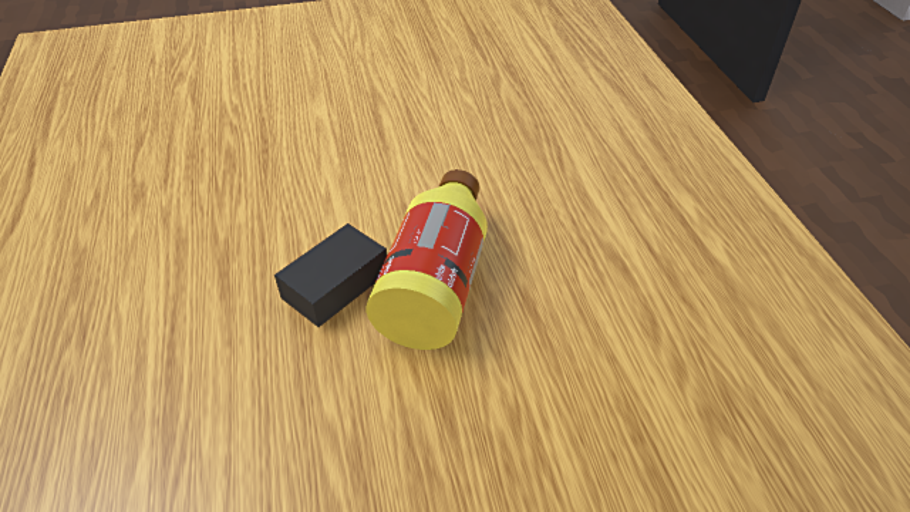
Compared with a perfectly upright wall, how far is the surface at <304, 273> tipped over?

90 degrees.

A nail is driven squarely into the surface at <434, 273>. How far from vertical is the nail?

23 degrees.

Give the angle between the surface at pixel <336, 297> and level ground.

89 degrees.

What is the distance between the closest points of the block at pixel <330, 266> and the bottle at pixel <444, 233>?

0.7 cm.

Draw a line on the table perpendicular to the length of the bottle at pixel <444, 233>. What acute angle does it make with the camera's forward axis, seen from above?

76 degrees.

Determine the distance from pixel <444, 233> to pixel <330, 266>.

8.5 cm.

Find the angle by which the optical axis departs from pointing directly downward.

44 degrees.

